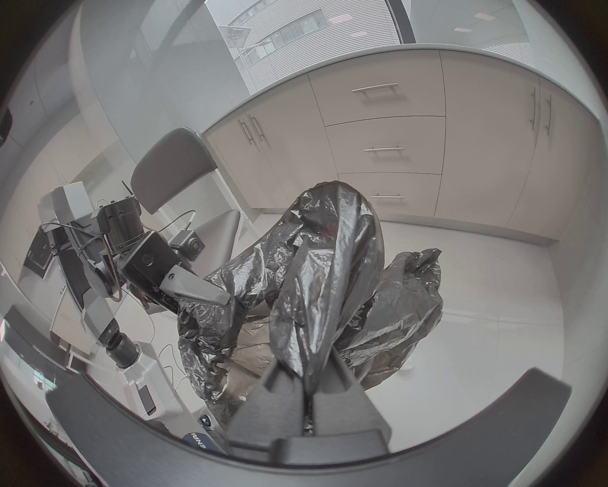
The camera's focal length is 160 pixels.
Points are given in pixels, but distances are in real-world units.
The distance from pixel (429,225) to pixel (233,235) is 93.1 cm.
The camera's distance to pixel (233,235) comes out to 49.4 cm.
Pixel (288,114) is at a depth of 58.9 cm.
The camera is separated from pixel (446,165) by 45.2 cm.
Between pixel (385,194) and pixel (209,136), the distance is 109.5 cm.
Between pixel (446,165) and pixel (192,124), the distance is 138.1 cm.
